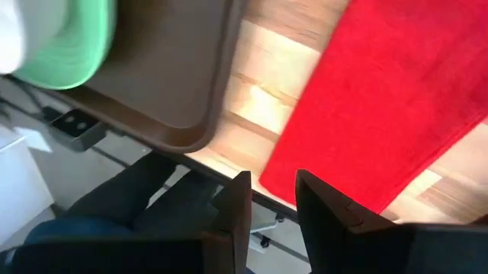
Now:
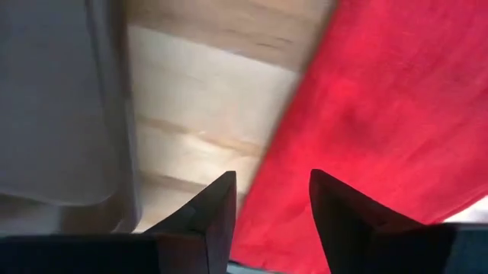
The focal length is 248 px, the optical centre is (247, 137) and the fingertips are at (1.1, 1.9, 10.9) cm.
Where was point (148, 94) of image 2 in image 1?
[239, 57]
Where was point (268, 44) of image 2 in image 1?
[305, 34]
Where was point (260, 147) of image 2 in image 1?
[294, 100]
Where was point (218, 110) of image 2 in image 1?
[275, 72]
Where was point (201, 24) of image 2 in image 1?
[274, 21]
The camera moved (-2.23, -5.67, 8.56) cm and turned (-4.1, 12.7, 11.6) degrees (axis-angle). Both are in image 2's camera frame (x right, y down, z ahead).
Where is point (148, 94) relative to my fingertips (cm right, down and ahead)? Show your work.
Match in image 1: (239, 57)
Lens distortion: small
Corrected for the turn = (239, 57) rotated by (4.1, -12.7, -11.6) degrees = (163, 43)
Disparity in y = 43 − 94 = -51 px
Pixels from centre = 43 − 137 = -94 px
Depth = (focal length × move down − pixels from centre × move ahead) ÷ disparity = (248 × (-5.67) − (-94) × 8.56) ÷ (-51) = (-1406.16 − (-804.64)) ÷ (-51) = -601.52 ÷ (-51) = 11.8 cm
Right of the camera = (x − centre x) × depth ÷ focal length = (148 − 247) × 11.8 ÷ 248 = -4.7 cm
Down from the camera = (y − centre y) × depth ÷ focal length = (94 − 137) × 11.8 ÷ 248 = -2.0 cm
Offset = (right, down, depth) − fingertips = (-4.7, -2.0, 11.8) − (1.1, 1.9, 10.9) = (-5.8, -3.9, 0.9) cm
Between the fingers? no
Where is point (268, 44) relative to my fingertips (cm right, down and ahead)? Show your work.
Match in image 1: (305, 34)
Lens distortion: small
Corrected for the turn = (305, 34) rotated by (4.1, -12.7, -11.6) degrees = (226, 10)
Disparity in x = 226 − 268 = -42 px
Pixels from centre = 226 − 247 = -21 px
Depth = (focal length × move right − pixels from centre × move ahead) ÷ disparity = (248 × (-2.23) − (-21) × 8.56) ÷ (-42) = (-553.04 − (-179.76)) ÷ (-42) = -373.28 ÷ (-42) = 8.9 cm
Right of the camera = (x − centre x) × depth ÷ focal length = (268 − 247) × 8.9 ÷ 248 = 0.8 cm
Down from the camera = (y − centre y) × depth ÷ focal length = (44 − 137) × 8.9 ÷ 248 = -3.3 cm
Offset = (right, down, depth) − fingertips = (0.8, -3.3, 8.9) − (1.1, 1.9, 10.9) = (-0.3, -5.2, -2.0) cm
Between the fingers? no
